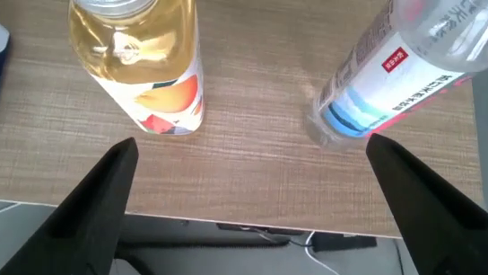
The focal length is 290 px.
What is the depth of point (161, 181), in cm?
27.1
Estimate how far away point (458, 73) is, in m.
0.133
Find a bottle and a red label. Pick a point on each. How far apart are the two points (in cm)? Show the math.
Bottle: at (134, 36), depth: about 13.0 cm
Red label: at (399, 55), depth: about 14.1 cm
Gap in the image plane: about 12.5 cm
Depth gap = 14.1 - 13.0 = 1.1 cm
Straight-line distance = sqrt(gap in the image plane^2 + depth gap^2) = sqrt(12.5^2 + 1.1^2) = 12.5 cm
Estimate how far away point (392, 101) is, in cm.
16.6
